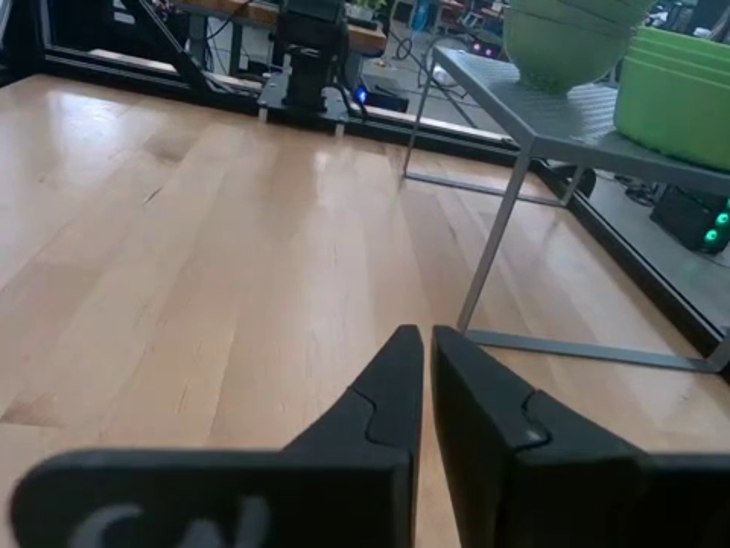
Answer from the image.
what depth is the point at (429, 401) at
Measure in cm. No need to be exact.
31 centimetres, roughly.

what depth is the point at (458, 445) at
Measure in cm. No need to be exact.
8 centimetres, roughly.

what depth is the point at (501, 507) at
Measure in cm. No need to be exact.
7 centimetres, roughly.

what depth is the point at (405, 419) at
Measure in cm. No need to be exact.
7 centimetres, roughly.

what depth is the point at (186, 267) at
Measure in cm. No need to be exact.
38 centimetres, roughly.

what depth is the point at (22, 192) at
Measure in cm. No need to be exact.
42 centimetres, roughly.

